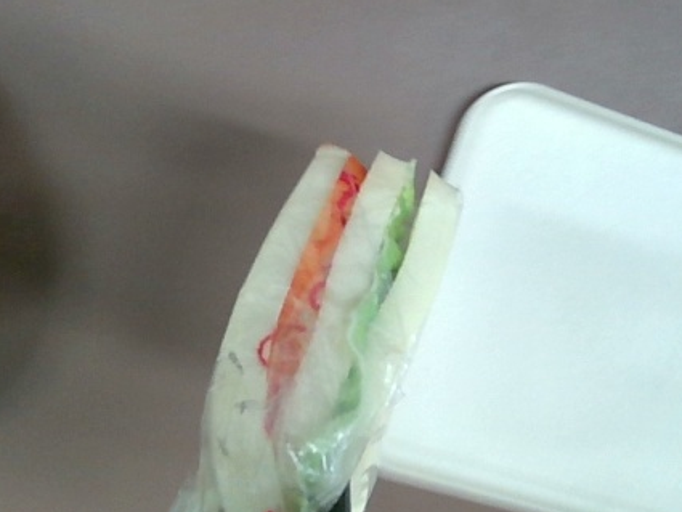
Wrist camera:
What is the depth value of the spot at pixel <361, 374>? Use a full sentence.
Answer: The spot at pixel <361, 374> is at a depth of 14.0 cm.
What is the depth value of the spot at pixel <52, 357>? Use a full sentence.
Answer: The spot at pixel <52, 357> is at a depth of 40.7 cm.
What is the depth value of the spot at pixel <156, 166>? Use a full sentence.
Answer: The spot at pixel <156, 166> is at a depth of 37.4 cm.
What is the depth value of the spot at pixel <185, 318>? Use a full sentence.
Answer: The spot at pixel <185, 318> is at a depth of 39.9 cm.
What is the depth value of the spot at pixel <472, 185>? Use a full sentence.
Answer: The spot at pixel <472, 185> is at a depth of 36.9 cm.
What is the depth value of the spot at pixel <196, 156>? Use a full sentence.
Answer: The spot at pixel <196, 156> is at a depth of 37.2 cm.
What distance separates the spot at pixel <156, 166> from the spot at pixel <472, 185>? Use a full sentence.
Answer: Measured point to point, the spot at pixel <156, 166> and the spot at pixel <472, 185> are 18.8 cm apart.
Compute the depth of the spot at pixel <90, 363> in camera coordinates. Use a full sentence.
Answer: The z-distance from the camera to the spot at pixel <90, 363> is 40.8 cm.
